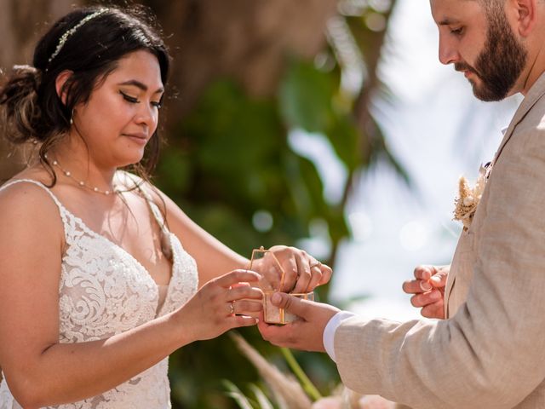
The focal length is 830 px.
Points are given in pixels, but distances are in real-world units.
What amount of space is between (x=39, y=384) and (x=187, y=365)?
4.15 metres

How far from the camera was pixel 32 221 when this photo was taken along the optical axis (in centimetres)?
275

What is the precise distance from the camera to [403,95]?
43.9 ft

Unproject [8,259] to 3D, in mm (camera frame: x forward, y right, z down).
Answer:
(2666, -854, 177)

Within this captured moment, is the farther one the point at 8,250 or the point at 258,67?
the point at 258,67

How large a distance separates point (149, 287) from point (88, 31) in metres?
0.96

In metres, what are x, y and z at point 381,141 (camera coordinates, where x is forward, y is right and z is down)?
(10.67, 1.40, -0.81)

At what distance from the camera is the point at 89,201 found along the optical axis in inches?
120

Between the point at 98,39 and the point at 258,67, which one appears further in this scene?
the point at 258,67

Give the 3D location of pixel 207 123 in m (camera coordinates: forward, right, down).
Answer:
(7.19, -0.57, -0.70)

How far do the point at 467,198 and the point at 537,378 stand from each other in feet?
1.90

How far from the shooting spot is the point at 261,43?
7.40 meters

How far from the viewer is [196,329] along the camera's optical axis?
258 centimetres

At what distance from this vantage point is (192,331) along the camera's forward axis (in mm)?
2582

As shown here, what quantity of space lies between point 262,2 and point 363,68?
2288mm

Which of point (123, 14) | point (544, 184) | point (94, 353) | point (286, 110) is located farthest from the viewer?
point (286, 110)

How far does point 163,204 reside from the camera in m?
3.38

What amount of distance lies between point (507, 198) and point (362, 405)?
171cm

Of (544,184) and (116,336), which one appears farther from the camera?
(116,336)

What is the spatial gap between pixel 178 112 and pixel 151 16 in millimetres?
4039

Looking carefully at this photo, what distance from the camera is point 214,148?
7.07 metres

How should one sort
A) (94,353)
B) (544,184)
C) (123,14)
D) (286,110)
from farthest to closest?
(286,110)
(123,14)
(94,353)
(544,184)

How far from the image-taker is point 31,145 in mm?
3162
